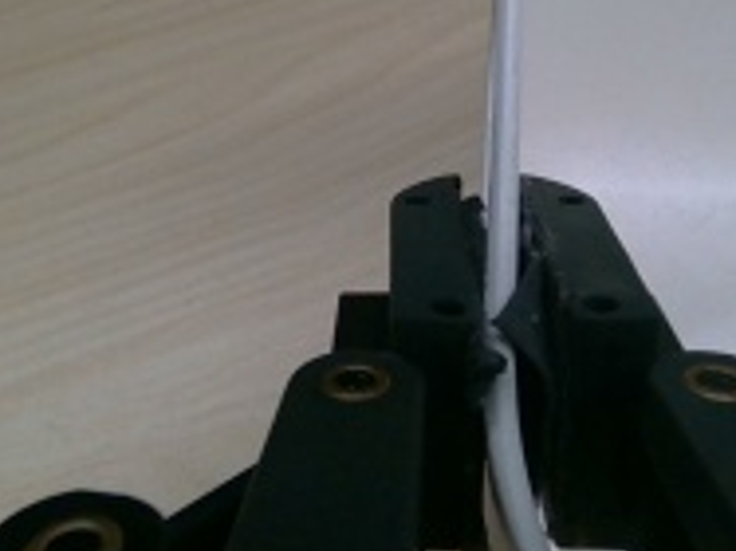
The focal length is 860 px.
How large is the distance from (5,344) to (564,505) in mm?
194

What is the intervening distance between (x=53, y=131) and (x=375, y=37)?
11.2 cm

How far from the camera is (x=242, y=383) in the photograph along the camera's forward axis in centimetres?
23.1

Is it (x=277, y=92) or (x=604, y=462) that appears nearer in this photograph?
(x=604, y=462)

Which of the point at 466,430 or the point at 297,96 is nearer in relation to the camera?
the point at 466,430

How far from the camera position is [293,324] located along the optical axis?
23.9 cm

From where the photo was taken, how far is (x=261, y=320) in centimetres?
24.0

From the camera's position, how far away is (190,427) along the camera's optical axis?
22.5 cm

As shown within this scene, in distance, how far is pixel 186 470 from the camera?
0.219m

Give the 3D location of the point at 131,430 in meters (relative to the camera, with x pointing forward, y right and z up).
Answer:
(0.225, -0.060, -0.039)

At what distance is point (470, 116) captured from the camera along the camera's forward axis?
27.6 centimetres

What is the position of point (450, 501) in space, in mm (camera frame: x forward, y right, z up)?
(83, 8, -21)

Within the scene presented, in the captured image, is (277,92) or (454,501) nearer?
(454,501)

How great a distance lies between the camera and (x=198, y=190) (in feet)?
0.864

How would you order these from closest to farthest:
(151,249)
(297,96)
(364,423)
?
(364,423)
(151,249)
(297,96)

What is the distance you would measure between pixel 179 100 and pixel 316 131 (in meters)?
0.048

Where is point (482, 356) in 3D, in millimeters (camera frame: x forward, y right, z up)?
(85, 11, -8)

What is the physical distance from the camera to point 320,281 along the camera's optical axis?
245 millimetres

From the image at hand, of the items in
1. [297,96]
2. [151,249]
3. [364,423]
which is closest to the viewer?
[364,423]

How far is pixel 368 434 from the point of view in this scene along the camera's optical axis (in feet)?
0.229

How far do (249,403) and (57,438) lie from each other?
0.161 ft

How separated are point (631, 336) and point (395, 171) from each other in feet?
0.629

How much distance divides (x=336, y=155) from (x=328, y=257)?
3.8 centimetres
